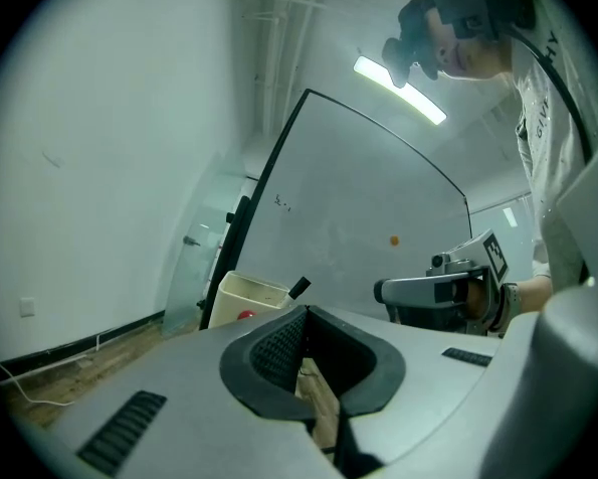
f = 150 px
1. At which pixel can you see the box, and how far away, in centimetres?
x=244, y=292, 28 centimetres
